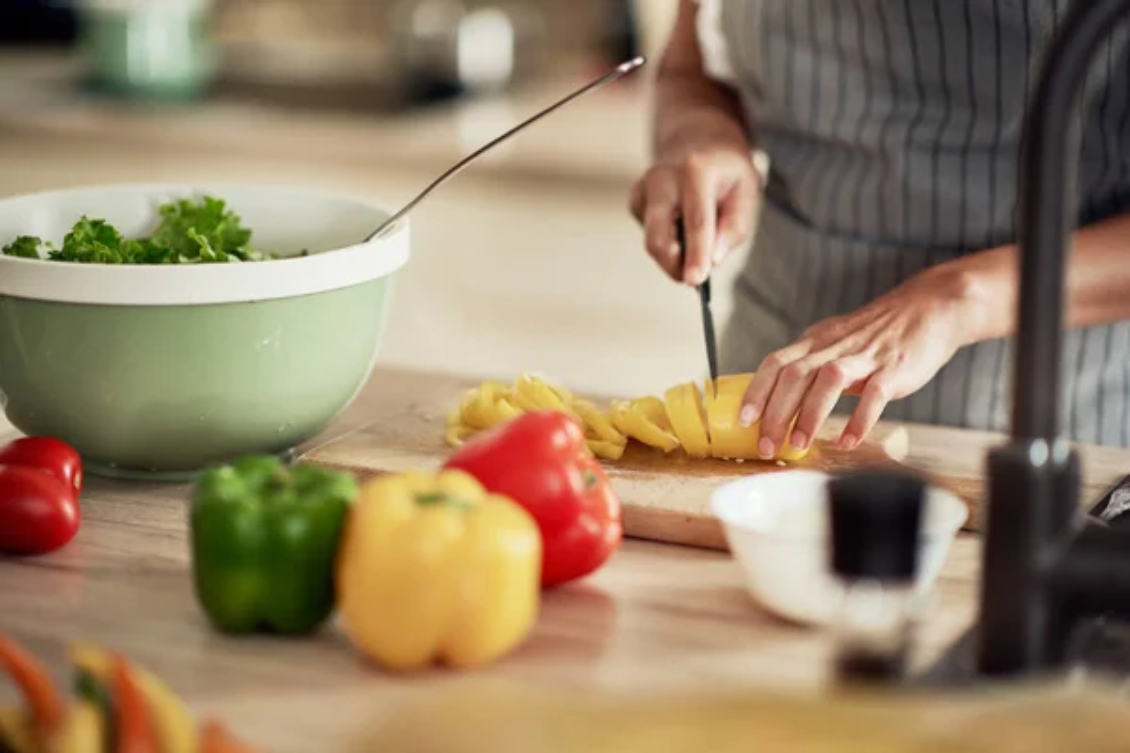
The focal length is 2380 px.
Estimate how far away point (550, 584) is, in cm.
109.4
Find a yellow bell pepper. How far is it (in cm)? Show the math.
Position in the image: (437, 571)
Endpoints: (338, 563), (539, 580)
Span in the image = √((539 - 338)² + (580 - 563)²) = 202 px
Real span ≈ 8.5 cm
Distance = focal length × real span / span in the image = 2380 × 8.5 / 202 = 100.1 cm
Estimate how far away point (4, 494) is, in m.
1.119
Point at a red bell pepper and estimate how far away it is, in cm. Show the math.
Position in the image: (550, 488)
Endpoints: (500, 426), (605, 560)
Span in the image = √((605 - 500)² + (560 - 426)²) = 170 px
Real span ≈ 7.8 cm
Distance = focal length × real span / span in the image = 2380 × 7.8 / 170 = 109.2 cm
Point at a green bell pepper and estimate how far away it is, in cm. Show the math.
Position in the image: (268, 544)
Endpoints: (249, 631), (285, 465)
Span in the image = √((285 - 249)² + (631 - 465)²) = 170 px
Real span ≈ 7.3 cm
Distance = focal length × real span / span in the image = 2380 × 7.3 / 170 = 102.2 cm
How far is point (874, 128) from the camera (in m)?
1.445
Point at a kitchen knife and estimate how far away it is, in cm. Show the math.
Position in the image: (703, 305)
Endpoints: (680, 217), (716, 394)
Span in the image = √((716 - 680)² + (394 - 217)²) = 181 px
Real span ≈ 10.0 cm
Distance = focal length × real span / span in the image = 2380 × 10.0 / 181 = 131.5 cm
